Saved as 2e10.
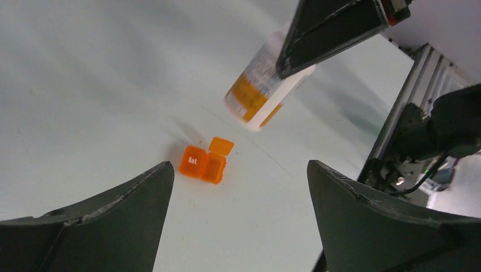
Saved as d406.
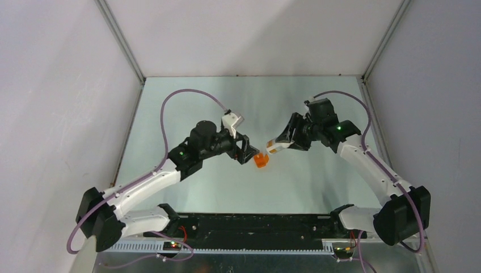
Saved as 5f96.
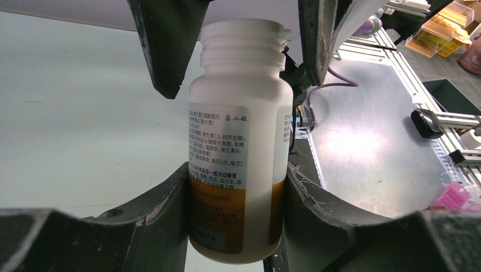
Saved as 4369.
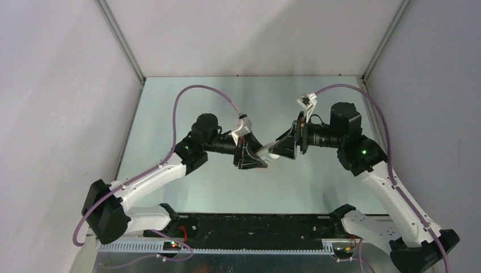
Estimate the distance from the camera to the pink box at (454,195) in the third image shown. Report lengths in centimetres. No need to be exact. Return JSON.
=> {"value_cm": 51}
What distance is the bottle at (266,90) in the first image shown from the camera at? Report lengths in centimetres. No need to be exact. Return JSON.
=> {"value_cm": 21}
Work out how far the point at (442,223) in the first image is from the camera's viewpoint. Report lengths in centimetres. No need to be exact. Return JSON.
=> {"value_cm": 5}
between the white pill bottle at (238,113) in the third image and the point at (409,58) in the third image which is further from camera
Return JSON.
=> {"value": "point at (409,58) in the third image"}
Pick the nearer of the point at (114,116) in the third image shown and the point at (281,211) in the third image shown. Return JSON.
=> {"value": "point at (281,211) in the third image shown"}
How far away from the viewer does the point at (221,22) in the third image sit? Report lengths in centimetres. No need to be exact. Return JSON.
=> {"value_cm": 10}
